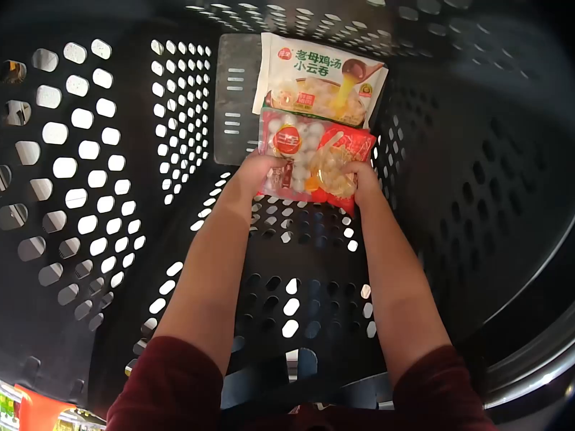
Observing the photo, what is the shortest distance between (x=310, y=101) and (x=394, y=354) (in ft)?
1.290

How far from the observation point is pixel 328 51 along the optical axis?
298 mm

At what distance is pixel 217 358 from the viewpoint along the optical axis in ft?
0.523

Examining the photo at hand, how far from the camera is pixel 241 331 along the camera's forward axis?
0.784 feet

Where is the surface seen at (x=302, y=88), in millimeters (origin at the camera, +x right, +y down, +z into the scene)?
(29, -219, 336)

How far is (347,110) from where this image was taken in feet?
1.195

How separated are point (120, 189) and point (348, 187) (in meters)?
0.367

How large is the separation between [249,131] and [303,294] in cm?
34.6

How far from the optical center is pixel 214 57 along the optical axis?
0.324 m

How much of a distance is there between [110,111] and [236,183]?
20.0 centimetres

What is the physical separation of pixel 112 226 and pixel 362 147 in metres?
0.401

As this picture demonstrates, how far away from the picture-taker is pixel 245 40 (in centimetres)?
32.0

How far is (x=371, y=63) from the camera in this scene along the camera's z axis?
30.9 centimetres

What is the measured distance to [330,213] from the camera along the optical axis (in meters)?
0.434

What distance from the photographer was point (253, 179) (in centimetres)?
33.1

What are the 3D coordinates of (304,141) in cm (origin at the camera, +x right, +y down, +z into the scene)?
(3.2, -13.8, 40.1)

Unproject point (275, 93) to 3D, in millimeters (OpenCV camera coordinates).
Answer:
(-17, -214, 348)

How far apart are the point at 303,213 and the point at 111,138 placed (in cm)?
33.9
